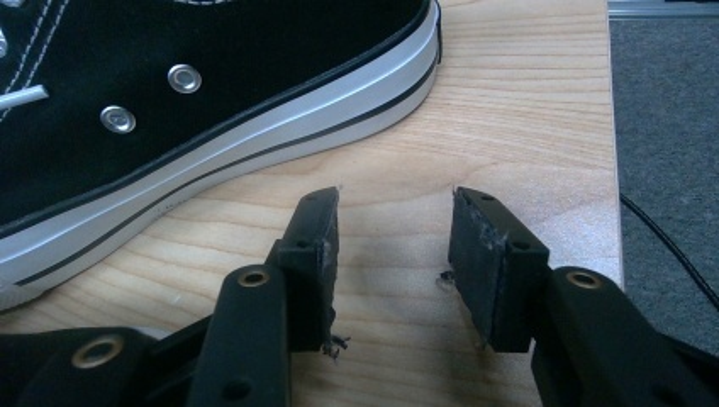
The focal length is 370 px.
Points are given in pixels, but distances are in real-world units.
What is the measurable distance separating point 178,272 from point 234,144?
5.0 centimetres

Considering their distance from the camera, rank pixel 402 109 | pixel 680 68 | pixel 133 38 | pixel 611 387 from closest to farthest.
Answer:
pixel 611 387
pixel 133 38
pixel 402 109
pixel 680 68

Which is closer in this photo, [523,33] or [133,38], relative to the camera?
[133,38]

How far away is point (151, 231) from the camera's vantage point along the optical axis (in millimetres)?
144

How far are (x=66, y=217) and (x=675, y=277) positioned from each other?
863 mm

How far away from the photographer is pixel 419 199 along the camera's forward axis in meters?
0.126

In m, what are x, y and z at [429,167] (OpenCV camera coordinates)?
(0.025, -0.013, 0.132)

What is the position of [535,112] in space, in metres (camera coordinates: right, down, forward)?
(0.064, -0.033, 0.134)

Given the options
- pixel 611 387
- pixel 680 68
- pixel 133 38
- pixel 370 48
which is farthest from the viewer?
pixel 680 68

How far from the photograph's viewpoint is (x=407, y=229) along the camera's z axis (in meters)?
0.121

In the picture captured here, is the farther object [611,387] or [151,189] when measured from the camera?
[151,189]

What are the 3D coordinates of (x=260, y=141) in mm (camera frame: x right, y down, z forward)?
(-34, -21, 128)

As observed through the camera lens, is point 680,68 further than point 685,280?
Yes

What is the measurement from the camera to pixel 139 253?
14.0 centimetres

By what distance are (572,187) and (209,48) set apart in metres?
0.117

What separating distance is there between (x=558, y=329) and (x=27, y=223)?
0.484 feet

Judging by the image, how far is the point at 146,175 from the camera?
119 millimetres

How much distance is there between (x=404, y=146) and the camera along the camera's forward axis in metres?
0.139

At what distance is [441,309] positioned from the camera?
4.18 inches

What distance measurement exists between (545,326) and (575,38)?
0.132 metres

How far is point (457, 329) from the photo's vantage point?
4.03 inches

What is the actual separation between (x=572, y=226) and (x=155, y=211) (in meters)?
0.144

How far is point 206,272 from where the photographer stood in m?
0.129
